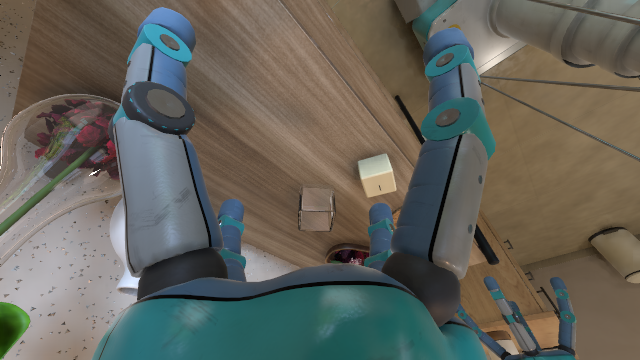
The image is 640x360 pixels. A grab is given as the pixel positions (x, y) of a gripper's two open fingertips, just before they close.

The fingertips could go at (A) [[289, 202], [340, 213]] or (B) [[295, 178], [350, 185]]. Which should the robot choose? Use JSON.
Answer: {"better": "A", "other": "misses"}

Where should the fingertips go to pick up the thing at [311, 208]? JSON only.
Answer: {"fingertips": [[292, 204], [340, 205]]}

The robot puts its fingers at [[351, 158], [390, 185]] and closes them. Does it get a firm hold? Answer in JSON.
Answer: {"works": true}

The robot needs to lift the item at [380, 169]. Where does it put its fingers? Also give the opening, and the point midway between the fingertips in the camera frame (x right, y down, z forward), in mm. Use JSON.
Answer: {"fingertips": [[353, 177], [397, 165]], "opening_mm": 63, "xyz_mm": [78, -12, 319]}

